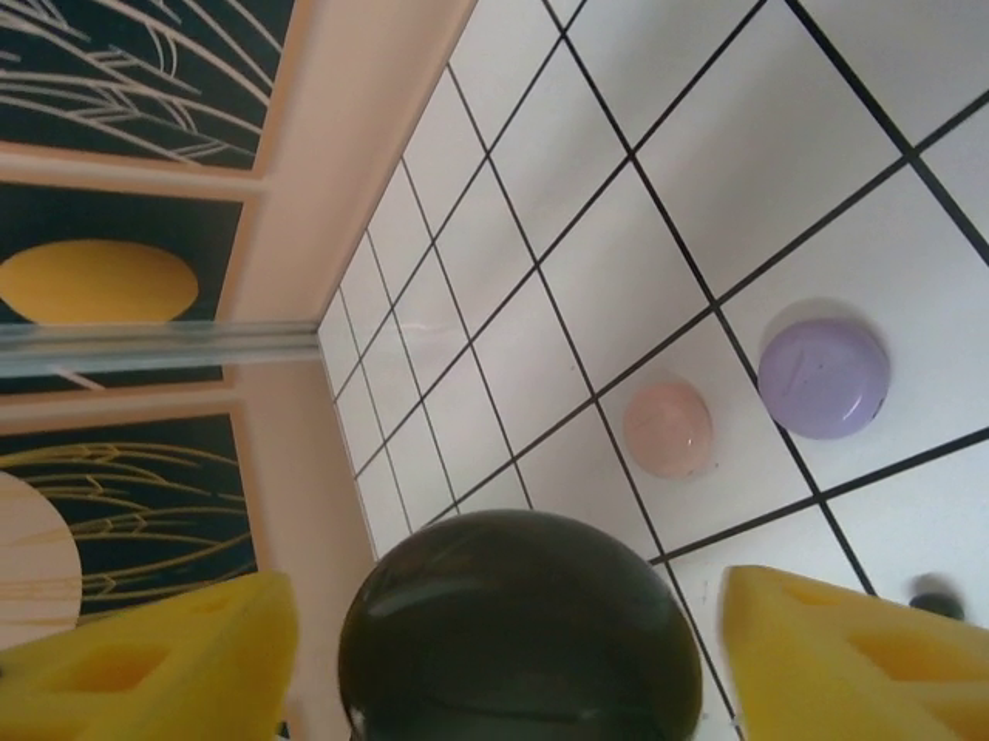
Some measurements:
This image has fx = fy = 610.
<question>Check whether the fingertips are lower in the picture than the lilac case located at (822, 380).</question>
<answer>Yes.</answer>
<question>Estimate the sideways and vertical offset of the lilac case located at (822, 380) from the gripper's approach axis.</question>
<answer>The gripper should go 12.6 cm right and 3.5 cm down.</answer>
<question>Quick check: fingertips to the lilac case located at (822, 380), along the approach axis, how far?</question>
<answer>14.5 cm forward.</answer>
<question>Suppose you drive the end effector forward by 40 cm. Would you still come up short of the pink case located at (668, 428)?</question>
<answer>no</answer>
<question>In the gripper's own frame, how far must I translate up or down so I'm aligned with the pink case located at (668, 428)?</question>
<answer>The TCP, moving up or down in the gripper's own frame to center on the pink case located at (668, 428), needs to go 8.8 cm down.</answer>
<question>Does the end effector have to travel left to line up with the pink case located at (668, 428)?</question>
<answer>no</answer>
